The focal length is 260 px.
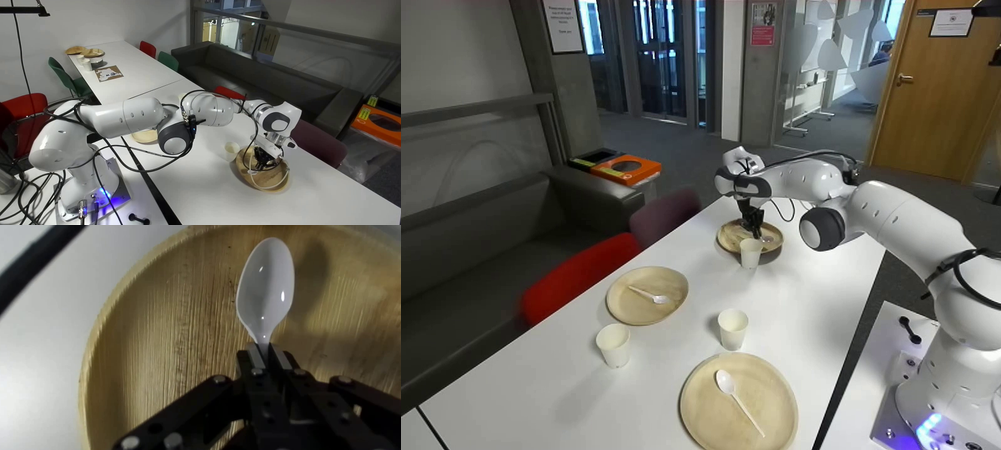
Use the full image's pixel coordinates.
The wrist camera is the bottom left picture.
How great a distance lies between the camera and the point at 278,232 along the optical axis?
16.8 centimetres

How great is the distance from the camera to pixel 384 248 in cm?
15.4

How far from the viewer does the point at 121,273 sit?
8.03 inches

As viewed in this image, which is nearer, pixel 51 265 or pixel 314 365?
pixel 314 365

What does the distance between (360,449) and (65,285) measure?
0.714ft

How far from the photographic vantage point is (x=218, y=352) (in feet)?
0.632

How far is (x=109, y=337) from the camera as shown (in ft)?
0.621

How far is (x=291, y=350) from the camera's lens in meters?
0.185

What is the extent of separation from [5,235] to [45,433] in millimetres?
164

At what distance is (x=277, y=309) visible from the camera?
0.542 ft

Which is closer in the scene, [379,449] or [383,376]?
[379,449]

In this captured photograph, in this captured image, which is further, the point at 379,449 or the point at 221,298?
the point at 221,298

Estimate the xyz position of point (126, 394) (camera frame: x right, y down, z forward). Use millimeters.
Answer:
(-56, 43, 202)

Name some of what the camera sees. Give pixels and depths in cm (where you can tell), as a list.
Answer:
- cable (28, 265)
- white plastic spoon (267, 283): 16.5 cm
- round wooden-looking plate (153, 326): 19.7 cm

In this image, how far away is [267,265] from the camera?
0.164 m

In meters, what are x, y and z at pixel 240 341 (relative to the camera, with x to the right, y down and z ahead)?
(0.030, 0.003, 0.190)

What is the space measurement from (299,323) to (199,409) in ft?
0.383

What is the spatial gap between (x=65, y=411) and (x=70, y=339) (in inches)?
2.25
